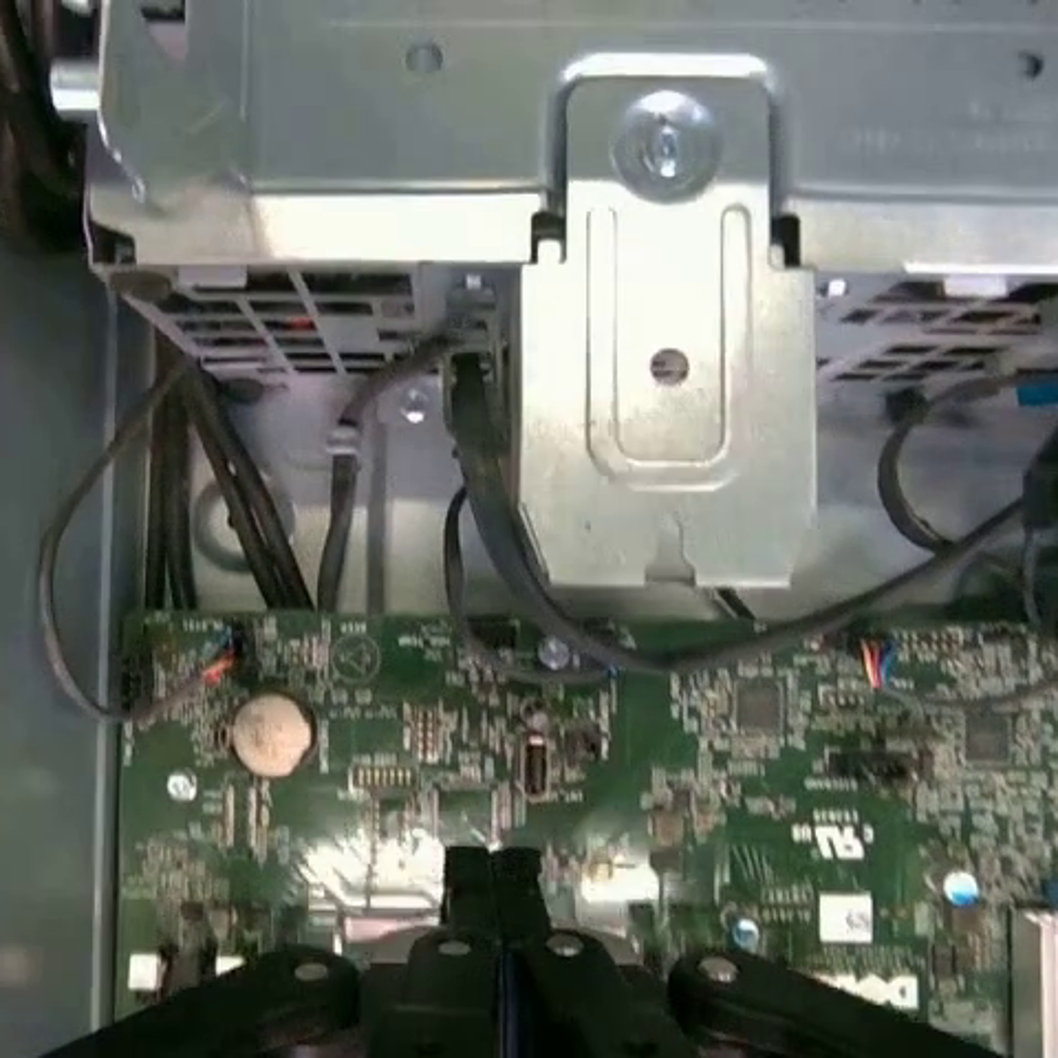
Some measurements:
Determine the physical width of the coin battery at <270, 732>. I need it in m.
About 0.020 meters

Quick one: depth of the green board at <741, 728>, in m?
About 0.220 meters

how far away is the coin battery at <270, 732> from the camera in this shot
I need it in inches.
About 8.5 inches

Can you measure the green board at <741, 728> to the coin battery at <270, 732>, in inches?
About 4.7 inches

